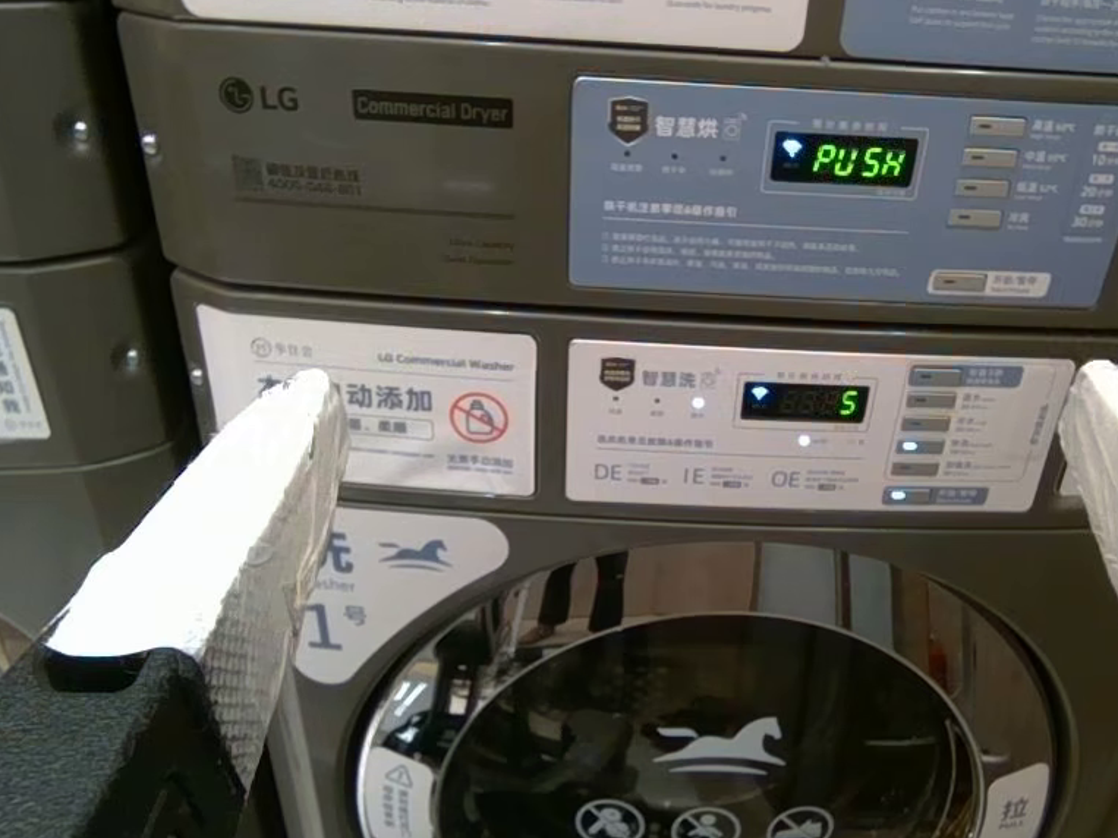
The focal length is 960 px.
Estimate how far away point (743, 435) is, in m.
0.54
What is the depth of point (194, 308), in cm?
52.4
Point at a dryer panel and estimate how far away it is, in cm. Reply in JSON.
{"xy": [860, 186], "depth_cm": 46.2}
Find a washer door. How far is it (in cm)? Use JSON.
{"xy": [714, 768], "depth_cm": 70.4}
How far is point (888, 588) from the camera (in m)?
0.61
